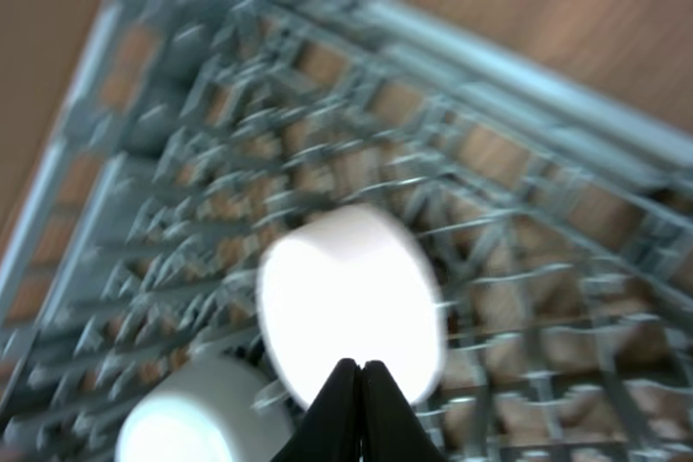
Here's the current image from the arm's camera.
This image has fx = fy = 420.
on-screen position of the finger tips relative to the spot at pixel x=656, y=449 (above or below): Above.
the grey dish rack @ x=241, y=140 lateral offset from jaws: Left: 4 inches.
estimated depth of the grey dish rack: 13 inches.
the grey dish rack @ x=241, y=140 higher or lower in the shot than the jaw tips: Higher.
